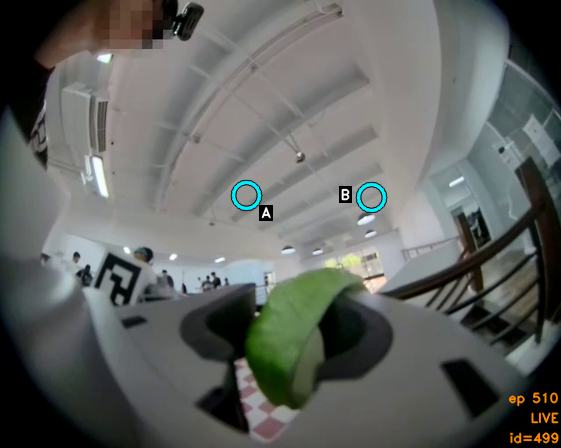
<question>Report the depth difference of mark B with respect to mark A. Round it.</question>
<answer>77cm</answer>
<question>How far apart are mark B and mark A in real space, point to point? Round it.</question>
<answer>507cm</answer>
